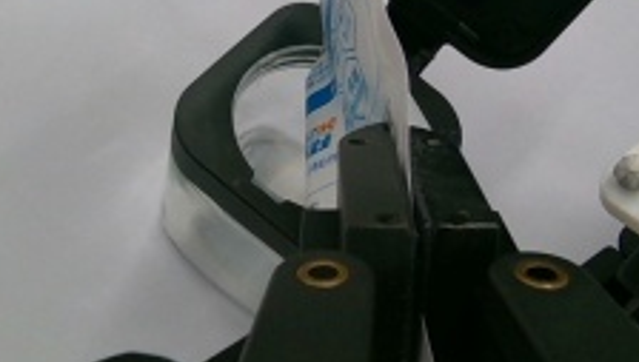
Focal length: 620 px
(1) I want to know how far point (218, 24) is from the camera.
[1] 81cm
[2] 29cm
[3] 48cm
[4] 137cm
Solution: 2
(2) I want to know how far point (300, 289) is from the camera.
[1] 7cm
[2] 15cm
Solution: 1
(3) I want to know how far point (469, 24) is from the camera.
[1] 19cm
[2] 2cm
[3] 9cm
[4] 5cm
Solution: 1
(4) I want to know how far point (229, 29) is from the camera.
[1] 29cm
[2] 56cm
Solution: 1
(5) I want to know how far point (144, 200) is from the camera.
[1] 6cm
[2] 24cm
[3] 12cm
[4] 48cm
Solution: 2
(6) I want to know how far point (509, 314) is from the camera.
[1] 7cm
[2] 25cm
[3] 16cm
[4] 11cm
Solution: 1
